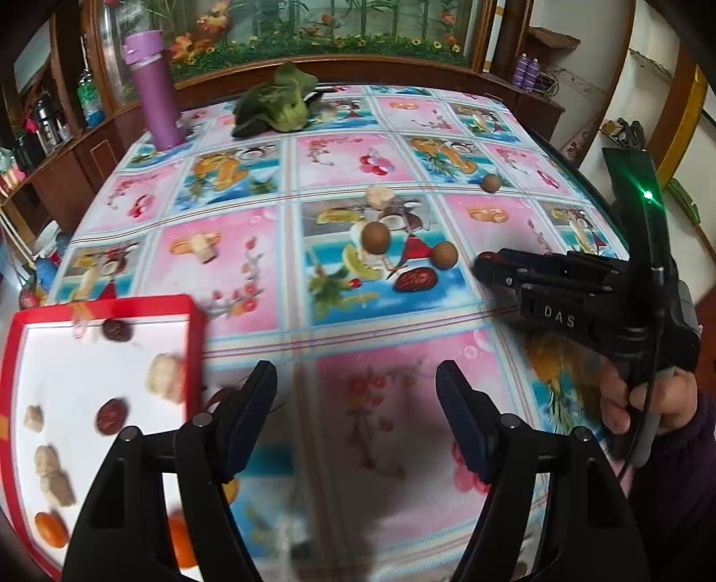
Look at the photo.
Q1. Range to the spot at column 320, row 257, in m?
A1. about 0.212m

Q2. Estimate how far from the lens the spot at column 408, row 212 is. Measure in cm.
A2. about 24.5cm

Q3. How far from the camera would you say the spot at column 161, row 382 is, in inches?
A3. about 4.9in

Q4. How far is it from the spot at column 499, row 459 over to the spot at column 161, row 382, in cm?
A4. about 16.6cm

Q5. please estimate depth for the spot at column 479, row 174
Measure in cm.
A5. about 29.9cm

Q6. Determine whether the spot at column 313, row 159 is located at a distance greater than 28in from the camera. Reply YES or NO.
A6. NO

